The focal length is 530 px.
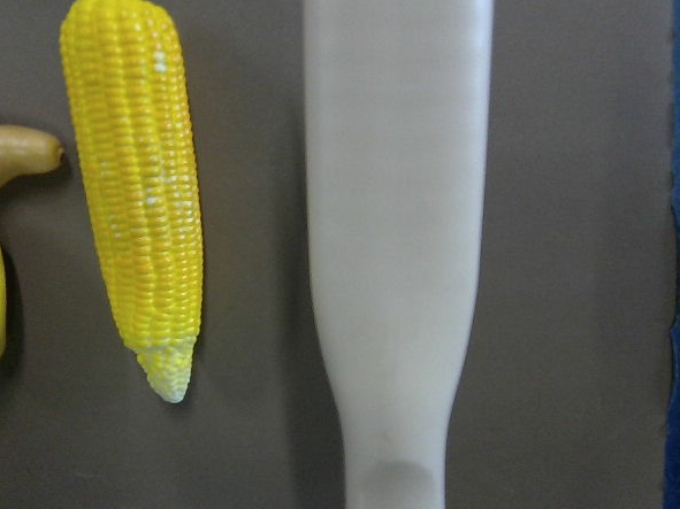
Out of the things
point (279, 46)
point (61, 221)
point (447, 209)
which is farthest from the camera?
point (61, 221)

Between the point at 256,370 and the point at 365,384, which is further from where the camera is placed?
the point at 256,370

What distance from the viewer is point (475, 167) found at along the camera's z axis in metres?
0.103

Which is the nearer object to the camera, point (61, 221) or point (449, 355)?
point (449, 355)

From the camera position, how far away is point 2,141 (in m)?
0.252

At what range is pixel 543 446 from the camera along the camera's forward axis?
0.287 metres

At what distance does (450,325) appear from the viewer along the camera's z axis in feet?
0.348

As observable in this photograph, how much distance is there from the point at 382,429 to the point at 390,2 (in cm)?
8.2

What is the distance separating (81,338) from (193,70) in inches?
6.08

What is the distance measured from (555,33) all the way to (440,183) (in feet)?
0.636

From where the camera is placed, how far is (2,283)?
268 mm

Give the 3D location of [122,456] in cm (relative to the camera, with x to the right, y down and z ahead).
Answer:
(-12.2, 11.4, 29.9)

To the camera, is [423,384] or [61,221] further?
[61,221]

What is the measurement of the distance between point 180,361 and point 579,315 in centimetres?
20.2

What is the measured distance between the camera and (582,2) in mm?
248

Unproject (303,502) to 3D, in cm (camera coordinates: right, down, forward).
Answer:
(-2.1, 14.0, 29.9)

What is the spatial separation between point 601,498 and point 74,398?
29.6 centimetres

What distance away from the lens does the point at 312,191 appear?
107 millimetres

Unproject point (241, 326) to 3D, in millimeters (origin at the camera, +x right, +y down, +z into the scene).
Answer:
(-53, 39, 283)

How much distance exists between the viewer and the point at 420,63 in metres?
0.096

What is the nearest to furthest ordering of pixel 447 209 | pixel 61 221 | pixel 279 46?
pixel 447 209
pixel 279 46
pixel 61 221

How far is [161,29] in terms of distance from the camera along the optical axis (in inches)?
8.95

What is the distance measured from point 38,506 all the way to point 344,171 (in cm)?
31.4
